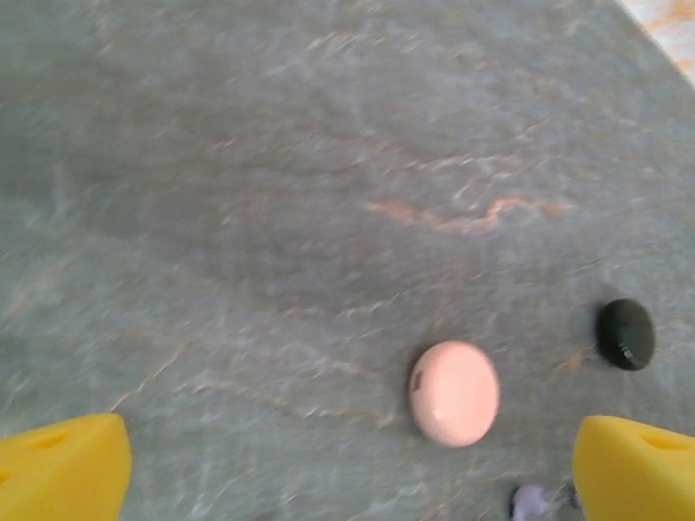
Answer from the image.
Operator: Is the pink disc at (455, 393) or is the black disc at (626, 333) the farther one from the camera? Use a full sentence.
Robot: Of the pink disc at (455, 393) and the black disc at (626, 333), the camera is farther from the black disc.
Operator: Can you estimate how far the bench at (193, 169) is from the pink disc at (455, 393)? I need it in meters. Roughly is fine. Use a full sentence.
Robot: As the crow flies, the pink disc at (455, 393) to the bench at (193, 169) is 0.15 meters.
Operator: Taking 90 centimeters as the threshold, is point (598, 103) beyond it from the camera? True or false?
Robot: False
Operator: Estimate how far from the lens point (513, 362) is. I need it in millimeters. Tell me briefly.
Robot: Point (513, 362) has a depth from the camera of 299 millimeters.
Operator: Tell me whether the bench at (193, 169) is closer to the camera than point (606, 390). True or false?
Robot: True
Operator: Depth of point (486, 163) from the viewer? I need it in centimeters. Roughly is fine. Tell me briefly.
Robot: Point (486, 163) is at a depth of 31 centimeters.
